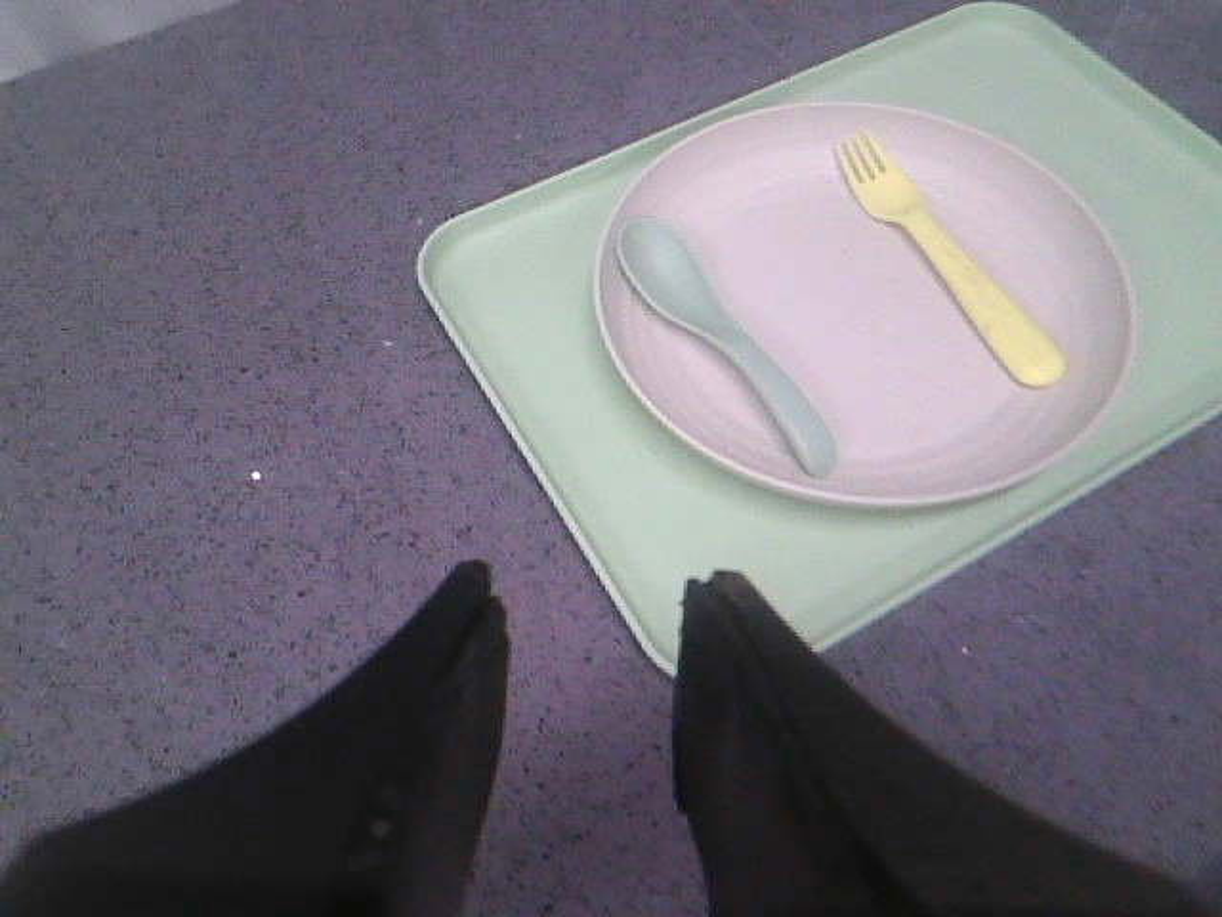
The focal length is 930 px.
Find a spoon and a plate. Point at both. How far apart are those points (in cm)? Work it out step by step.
Spoon: pixel (659, 266), depth ≈ 42.1 cm
Plate: pixel (829, 285), depth ≈ 43.0 cm
Offset in the image plane ≈ 7.9 cm
Depth offset = 43.0 - 42.1 = 0.9 cm
Distance = sqrt(offset in the image plane^2 + depth offset^2) = sqrt(7.9^2 + 0.9^2) = 8.0 cm
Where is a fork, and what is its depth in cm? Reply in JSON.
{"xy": [888, 195], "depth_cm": 45.4}
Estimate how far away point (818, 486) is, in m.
0.352
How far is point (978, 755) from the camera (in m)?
0.319
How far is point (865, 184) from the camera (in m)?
0.459
